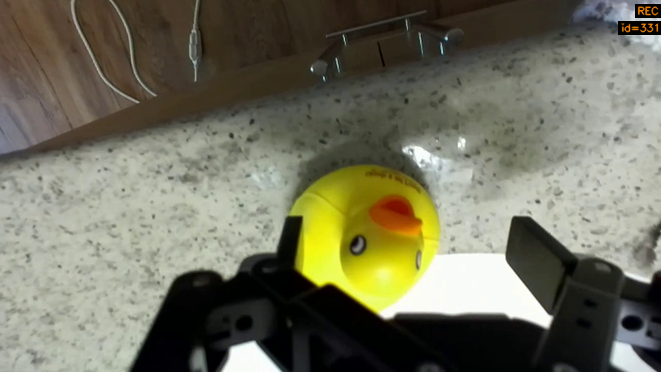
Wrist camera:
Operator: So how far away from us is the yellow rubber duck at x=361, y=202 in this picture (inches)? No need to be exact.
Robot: Approximately 6 in
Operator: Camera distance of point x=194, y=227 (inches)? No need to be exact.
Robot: Approximately 8 in
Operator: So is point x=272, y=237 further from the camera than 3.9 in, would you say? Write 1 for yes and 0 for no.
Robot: 1
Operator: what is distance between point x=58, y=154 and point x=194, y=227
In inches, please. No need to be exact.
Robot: Approximately 3 in
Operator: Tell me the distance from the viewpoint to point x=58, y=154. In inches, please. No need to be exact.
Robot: Approximately 8 in
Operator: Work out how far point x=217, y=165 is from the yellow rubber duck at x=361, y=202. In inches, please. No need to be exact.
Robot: Approximately 3 in
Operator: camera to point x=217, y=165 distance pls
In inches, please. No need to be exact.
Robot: Approximately 8 in
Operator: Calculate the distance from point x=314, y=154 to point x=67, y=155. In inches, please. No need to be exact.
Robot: Approximately 5 in
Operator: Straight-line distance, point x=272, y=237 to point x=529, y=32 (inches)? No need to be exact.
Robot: Approximately 6 in
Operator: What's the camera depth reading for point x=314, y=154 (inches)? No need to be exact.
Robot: Approximately 7 in
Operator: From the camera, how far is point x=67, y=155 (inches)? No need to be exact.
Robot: Approximately 8 in
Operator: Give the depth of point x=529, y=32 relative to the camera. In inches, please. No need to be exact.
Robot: Approximately 7 in
